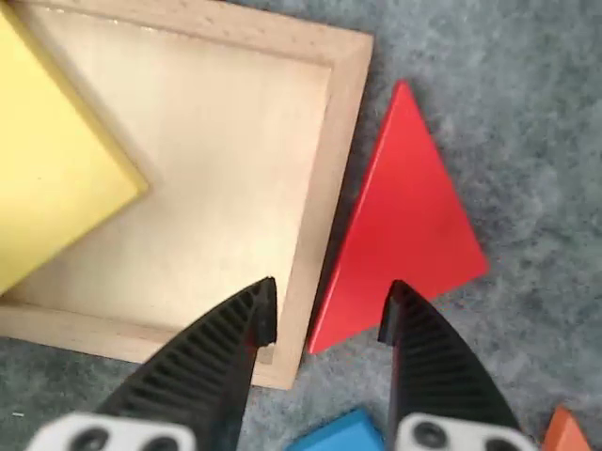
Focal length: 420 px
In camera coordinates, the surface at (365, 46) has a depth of 12.2 centimeters.
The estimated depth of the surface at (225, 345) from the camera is 9.5 centimeters.
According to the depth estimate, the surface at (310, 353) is 16.1 centimeters from the camera.
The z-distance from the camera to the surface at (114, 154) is 14.2 centimeters.
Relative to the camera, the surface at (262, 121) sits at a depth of 14.0 centimeters.
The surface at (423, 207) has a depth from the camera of 13.8 centimeters.
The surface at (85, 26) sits 13.4 centimeters from the camera.
